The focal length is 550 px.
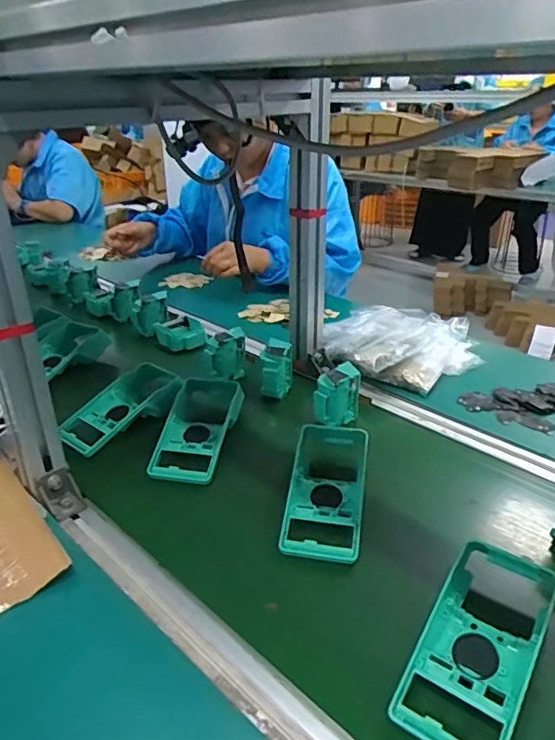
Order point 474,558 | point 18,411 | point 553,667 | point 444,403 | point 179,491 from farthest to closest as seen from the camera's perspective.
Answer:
point 444,403 → point 179,491 → point 18,411 → point 474,558 → point 553,667

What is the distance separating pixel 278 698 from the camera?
424mm

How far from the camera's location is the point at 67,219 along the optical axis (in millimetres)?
2089

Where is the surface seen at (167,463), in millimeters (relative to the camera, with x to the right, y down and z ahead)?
(-139, 118, 695)

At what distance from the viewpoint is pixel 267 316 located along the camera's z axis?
1140mm

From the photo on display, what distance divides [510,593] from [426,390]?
37.7 cm

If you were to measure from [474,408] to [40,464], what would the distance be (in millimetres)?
599

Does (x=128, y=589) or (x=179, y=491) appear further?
(x=179, y=491)

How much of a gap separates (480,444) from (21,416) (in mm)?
572

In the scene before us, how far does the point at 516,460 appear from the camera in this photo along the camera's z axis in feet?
2.32

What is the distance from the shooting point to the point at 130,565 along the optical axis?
21.50 inches

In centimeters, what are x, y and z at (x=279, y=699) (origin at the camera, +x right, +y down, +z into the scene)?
(0.1, 25.5, 42.4)

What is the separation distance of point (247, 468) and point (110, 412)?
0.23 m

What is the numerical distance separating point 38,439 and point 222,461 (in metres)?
0.21

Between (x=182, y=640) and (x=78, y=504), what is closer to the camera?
(x=182, y=640)

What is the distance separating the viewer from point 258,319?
1.15 meters

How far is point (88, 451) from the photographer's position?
0.70m

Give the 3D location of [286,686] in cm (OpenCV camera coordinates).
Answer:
(0.7, 25.3, 43.6)

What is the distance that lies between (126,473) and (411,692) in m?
0.41

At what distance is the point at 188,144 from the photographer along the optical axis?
1161mm

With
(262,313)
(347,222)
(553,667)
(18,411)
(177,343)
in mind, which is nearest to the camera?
(553,667)

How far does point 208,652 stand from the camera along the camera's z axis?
459 mm

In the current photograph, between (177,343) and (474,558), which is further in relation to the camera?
(177,343)
